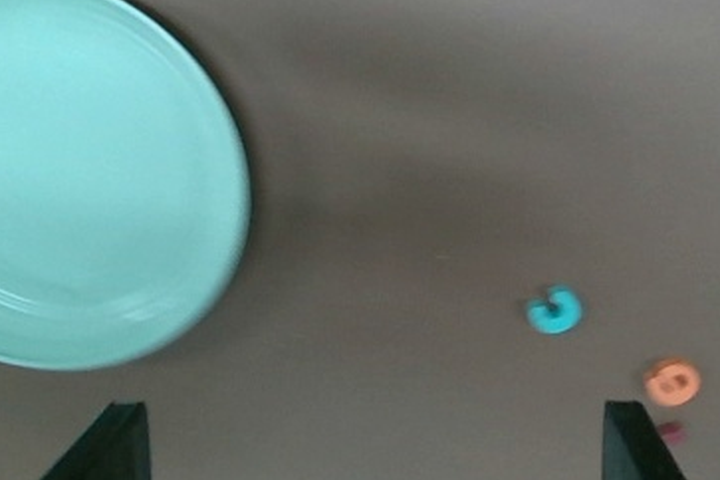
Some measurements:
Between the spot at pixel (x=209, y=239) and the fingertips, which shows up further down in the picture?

The fingertips.

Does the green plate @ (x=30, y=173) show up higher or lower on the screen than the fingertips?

Higher.

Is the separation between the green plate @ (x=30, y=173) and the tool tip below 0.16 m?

No.

